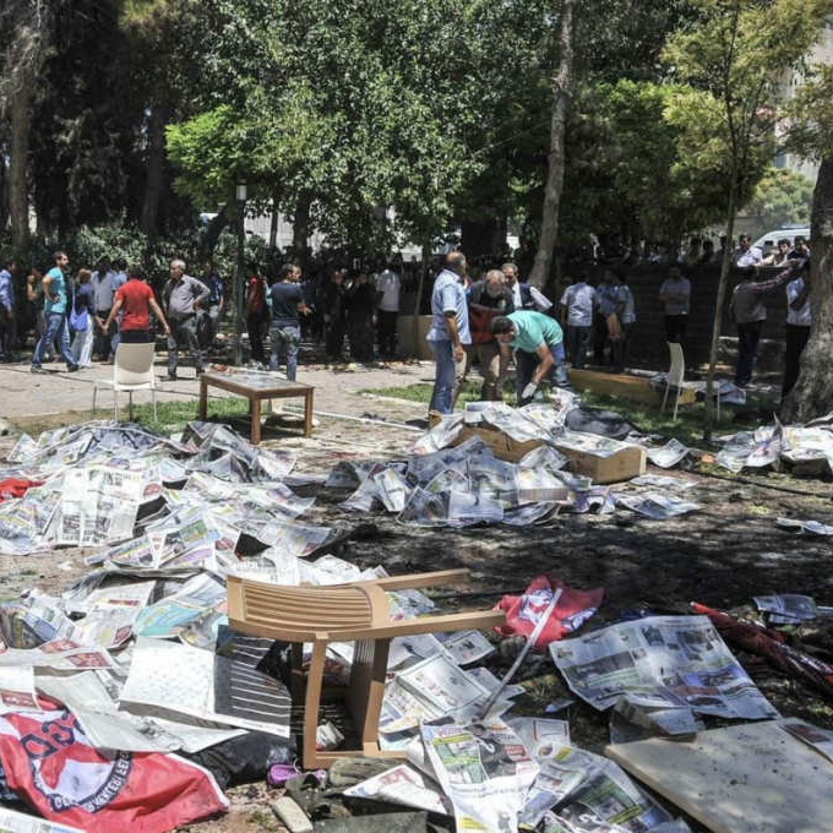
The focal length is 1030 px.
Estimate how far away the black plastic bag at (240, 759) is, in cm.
356.2
